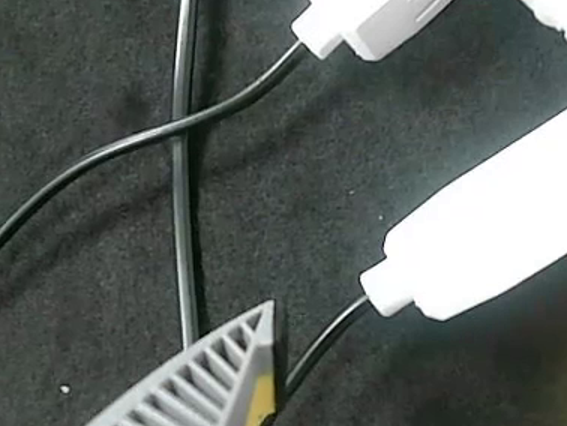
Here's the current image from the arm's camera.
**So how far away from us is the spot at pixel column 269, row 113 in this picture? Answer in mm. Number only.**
166

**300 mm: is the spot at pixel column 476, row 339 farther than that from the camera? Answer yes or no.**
No.

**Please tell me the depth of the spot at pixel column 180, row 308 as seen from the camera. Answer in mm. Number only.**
162

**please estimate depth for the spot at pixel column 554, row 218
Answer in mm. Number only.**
114

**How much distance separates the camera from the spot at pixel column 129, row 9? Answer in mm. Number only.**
190

